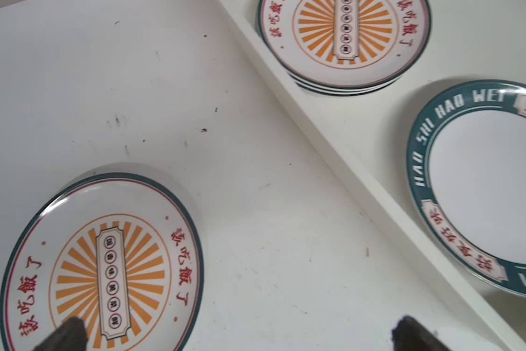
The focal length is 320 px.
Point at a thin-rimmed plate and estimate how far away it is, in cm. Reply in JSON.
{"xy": [107, 255], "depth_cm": 29.7}
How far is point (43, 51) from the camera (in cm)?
39.2
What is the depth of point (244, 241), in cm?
29.4
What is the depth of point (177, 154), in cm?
33.0
